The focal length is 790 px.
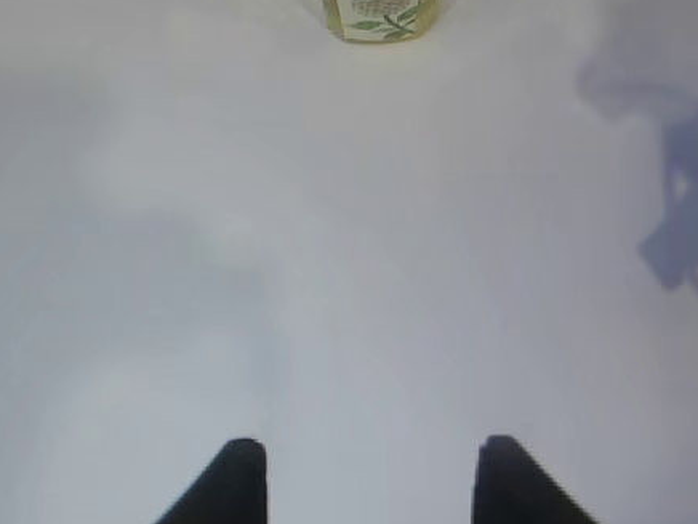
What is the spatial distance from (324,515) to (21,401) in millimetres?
168

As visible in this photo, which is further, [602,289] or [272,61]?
[272,61]

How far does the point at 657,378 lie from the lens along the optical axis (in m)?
0.39

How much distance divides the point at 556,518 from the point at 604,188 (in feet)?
1.13

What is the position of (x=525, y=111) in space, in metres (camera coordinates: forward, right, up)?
(0.422, 0.094, 0.080)

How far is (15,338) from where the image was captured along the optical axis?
0.42 m

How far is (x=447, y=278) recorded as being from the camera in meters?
0.41

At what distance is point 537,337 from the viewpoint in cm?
40.1

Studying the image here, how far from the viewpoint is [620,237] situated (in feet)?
1.34

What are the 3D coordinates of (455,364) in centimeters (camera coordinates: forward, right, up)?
(40.2, 5.5, -5.3)

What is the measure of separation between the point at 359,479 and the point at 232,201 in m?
0.16

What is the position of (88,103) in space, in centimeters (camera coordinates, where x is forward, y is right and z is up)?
(43.8, -14.3, 8.7)

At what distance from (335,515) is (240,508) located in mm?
311

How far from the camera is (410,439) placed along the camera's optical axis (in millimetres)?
397

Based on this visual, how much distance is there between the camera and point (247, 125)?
43.1cm

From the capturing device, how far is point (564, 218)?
1.347 ft

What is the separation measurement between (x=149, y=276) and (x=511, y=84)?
21.9 cm

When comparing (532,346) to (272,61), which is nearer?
(532,346)

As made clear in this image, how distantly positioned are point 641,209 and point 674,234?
2.1 cm

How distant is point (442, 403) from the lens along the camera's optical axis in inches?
15.70
